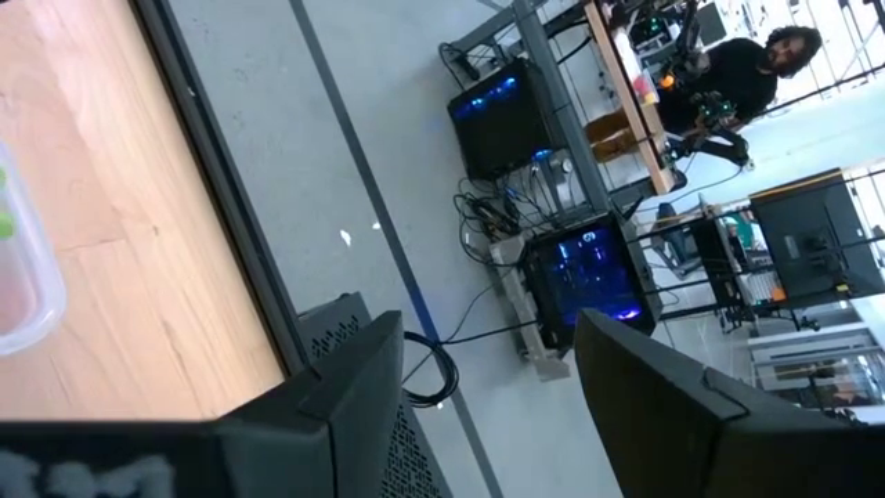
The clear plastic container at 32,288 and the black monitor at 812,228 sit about 263.0 cm from each other.
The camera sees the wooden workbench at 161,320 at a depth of 28.6 cm.
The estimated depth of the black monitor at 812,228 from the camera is 204.0 cm.
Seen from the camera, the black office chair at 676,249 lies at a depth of 265.6 cm.
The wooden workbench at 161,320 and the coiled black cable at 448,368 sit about 112.3 cm from each other.
